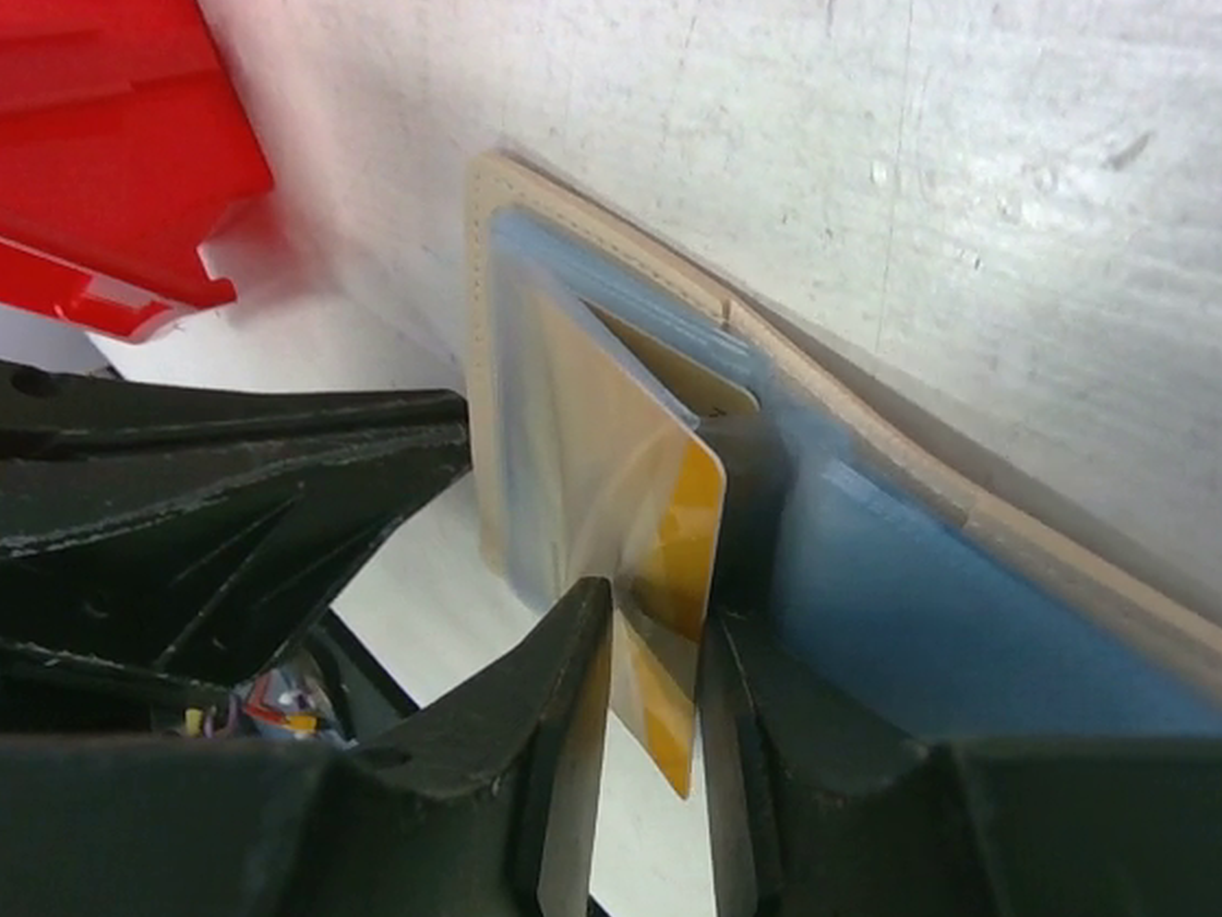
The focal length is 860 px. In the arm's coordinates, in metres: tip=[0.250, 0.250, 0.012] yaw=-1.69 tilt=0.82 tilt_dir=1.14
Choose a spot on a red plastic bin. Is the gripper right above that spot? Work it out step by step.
Red plastic bin: at (118, 153)
Where the gripper would land: (652, 598)
Offset right in the image ≈ -0.156 m
Offset up in the image ≈ 0.048 m
Image right, in the arm's axes = (cos(yaw), sin(yaw)) = (cos(-1.69), sin(-1.69)) = (-0.119, -0.993)
Image up, in the arm's axes = (-sin(yaw), cos(yaw)) = (0.993, -0.119)
Move = offset right × image right + offset up × image up = -0.156 × (-0.119, -0.993) + 0.048 × (0.993, -0.119) = (0.066, 0.149) m
New position = tip + move = (0.250, 0.250) + (0.066, 0.149) = (0.316, 0.399) m
Distance to move = √(0.066² + 0.149²) = 0.163 m
Lined up (within 0.02 m)? 0.163 ≥ 0.02, so no
